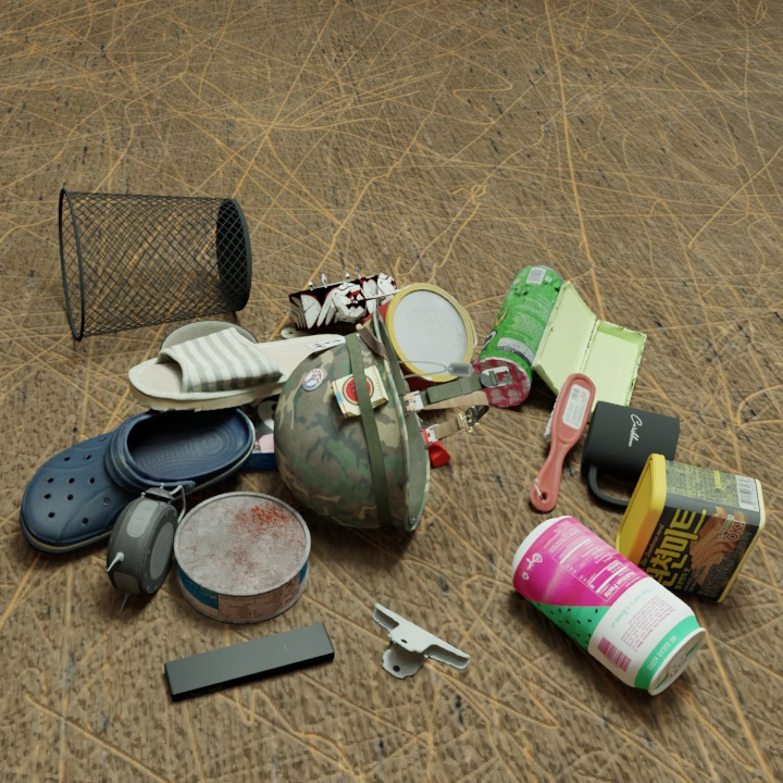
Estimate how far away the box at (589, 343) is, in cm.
121.8
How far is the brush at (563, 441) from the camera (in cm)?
109.4
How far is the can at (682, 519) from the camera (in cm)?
95.7
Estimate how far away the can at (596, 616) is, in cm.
91.2
